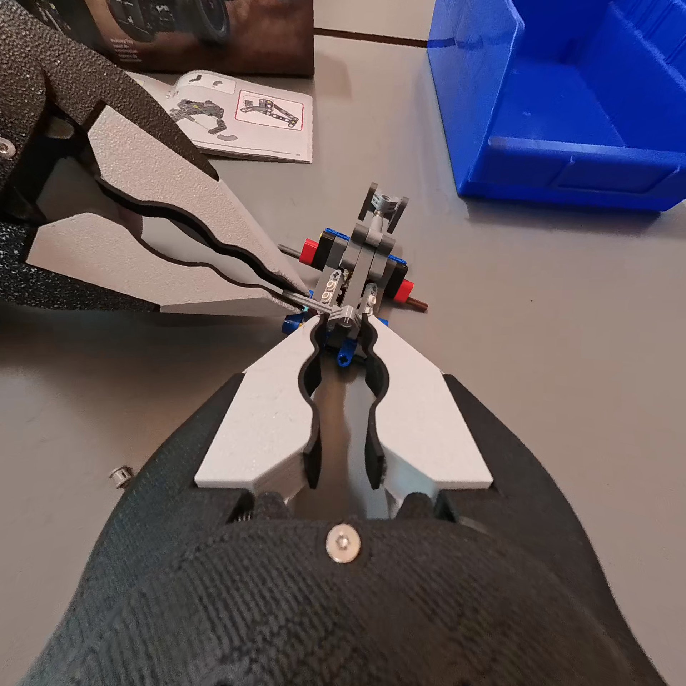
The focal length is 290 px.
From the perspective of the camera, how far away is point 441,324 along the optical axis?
0.623 ft

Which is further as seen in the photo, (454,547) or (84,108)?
(84,108)

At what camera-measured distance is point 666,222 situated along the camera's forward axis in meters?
0.249

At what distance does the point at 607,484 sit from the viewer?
6.07 inches

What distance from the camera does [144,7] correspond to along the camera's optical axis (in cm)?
24.7

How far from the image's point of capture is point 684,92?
24.5 cm

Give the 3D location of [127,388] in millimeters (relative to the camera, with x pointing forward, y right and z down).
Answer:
(157, -118, 25)

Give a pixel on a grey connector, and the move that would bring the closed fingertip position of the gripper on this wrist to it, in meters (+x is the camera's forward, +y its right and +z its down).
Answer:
[345,317], offset (-0.015, 0.001, 0.002)

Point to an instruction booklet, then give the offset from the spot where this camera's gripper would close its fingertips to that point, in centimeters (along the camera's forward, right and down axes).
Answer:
[259,122], offset (10.7, -7.5, -18.4)

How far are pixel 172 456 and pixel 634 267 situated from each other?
0.320 m

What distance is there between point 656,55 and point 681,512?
0.394m

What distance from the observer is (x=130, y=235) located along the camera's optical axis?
0.361 ft

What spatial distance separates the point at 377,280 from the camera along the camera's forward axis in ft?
0.534

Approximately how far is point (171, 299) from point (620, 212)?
35.1 centimetres

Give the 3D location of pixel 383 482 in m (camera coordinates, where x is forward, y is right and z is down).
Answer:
(0.077, 0.011, 0.037)

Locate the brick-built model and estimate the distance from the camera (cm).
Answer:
(365, 256), 16.1 cm

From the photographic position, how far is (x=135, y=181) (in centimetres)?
10.8

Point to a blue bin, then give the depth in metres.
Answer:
(556,111), 0.308 metres

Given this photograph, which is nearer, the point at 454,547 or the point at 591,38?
the point at 454,547

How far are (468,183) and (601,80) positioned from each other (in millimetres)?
266
